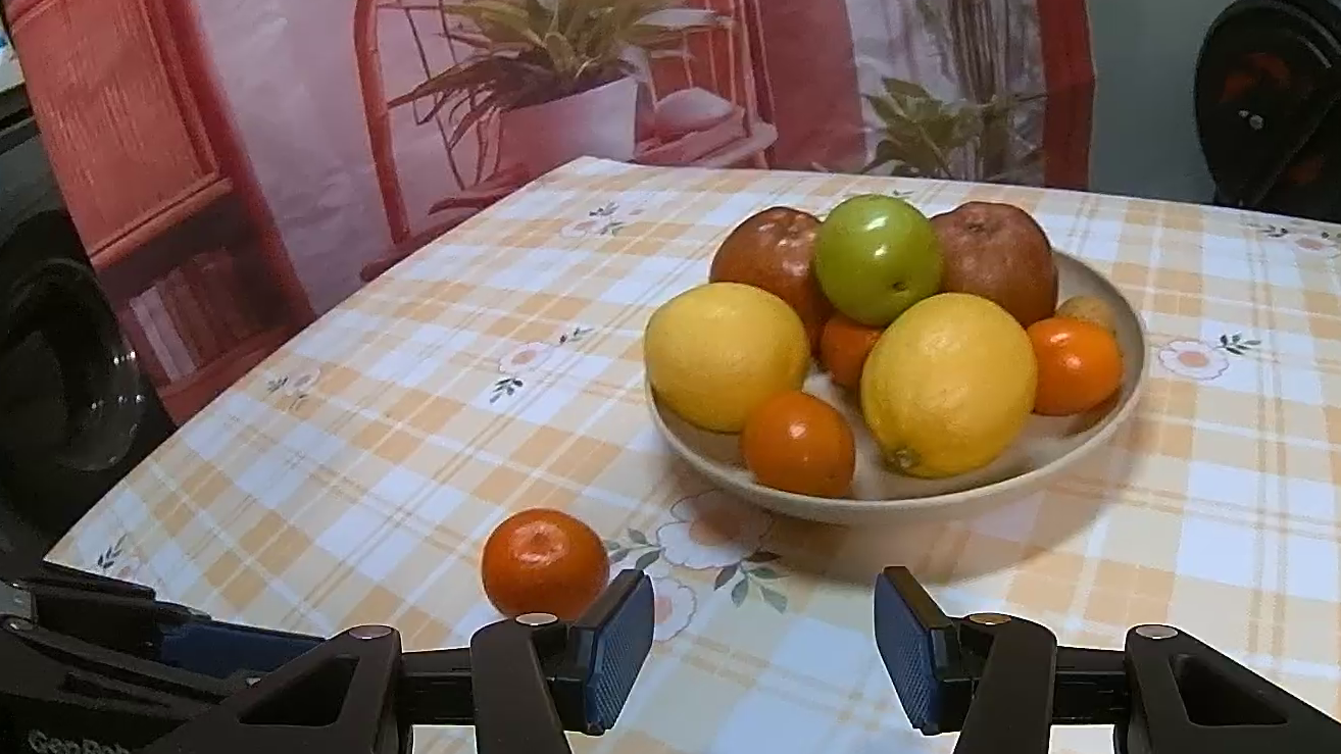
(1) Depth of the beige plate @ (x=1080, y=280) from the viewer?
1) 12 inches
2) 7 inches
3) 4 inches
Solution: 1
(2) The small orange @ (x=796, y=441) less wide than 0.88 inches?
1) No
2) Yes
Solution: 1
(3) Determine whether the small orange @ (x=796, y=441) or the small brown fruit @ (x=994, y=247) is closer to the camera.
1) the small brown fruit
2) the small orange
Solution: 2
